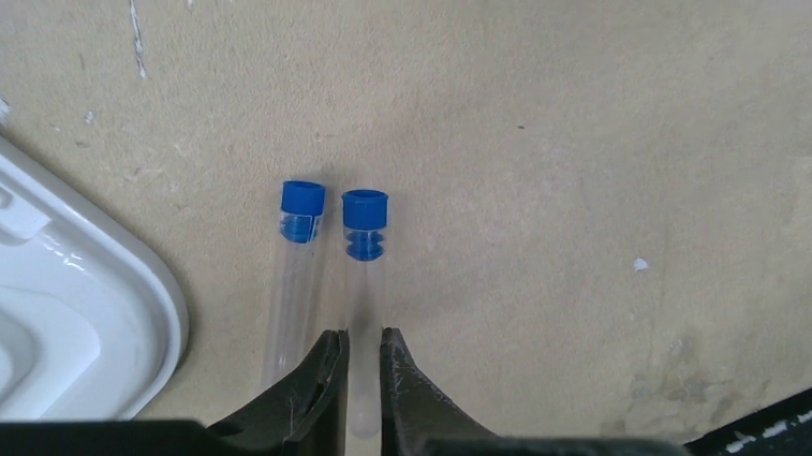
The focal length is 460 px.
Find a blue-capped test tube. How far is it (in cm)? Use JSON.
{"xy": [365, 203], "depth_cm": 13.7}
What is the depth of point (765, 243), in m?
0.177
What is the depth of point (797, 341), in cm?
19.7
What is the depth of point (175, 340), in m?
0.143
